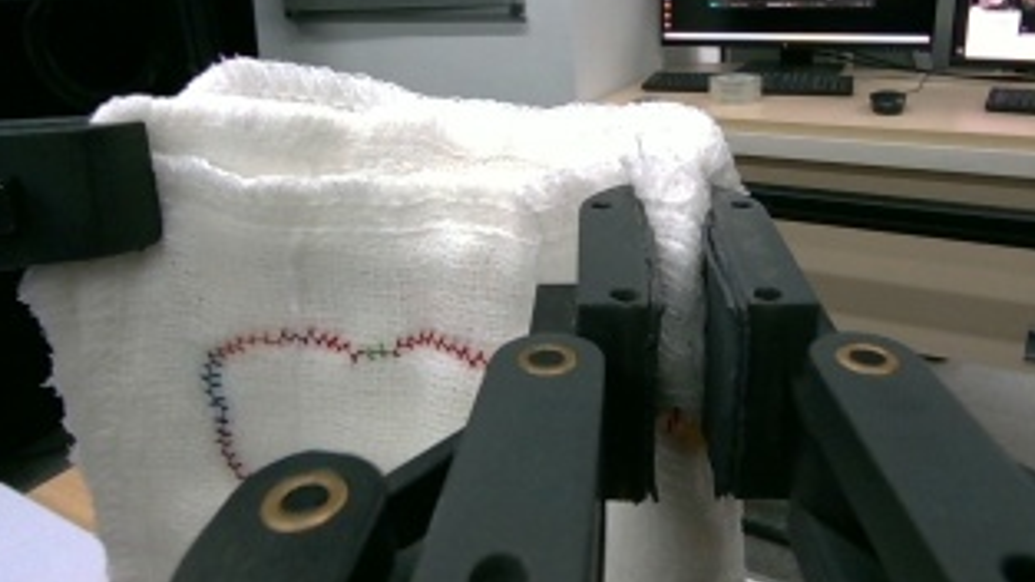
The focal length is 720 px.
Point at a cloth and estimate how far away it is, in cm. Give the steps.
Position in the image: (295, 332)
Endpoints: (54, 368), (730, 158)
Size in pixels = √((730 − 54)² + (368 − 158)²) = 708 px
Real size ≈ 13.3 cm
Depth = focal length × real size ÷ size in pixels = 720 × 13.3 ÷ 708 = 13.5 cm
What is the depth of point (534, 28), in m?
1.393
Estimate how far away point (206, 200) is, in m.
0.126
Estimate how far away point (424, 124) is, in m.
0.145
